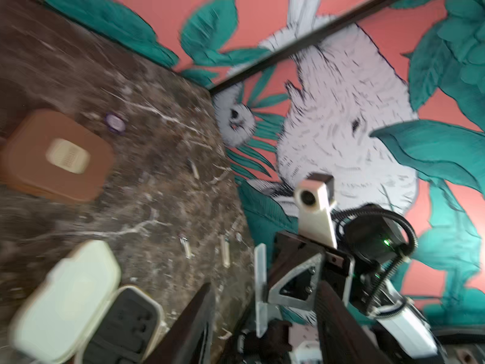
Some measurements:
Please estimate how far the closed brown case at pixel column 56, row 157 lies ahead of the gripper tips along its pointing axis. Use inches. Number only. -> 7.7
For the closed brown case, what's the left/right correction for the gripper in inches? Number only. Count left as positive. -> 11.0
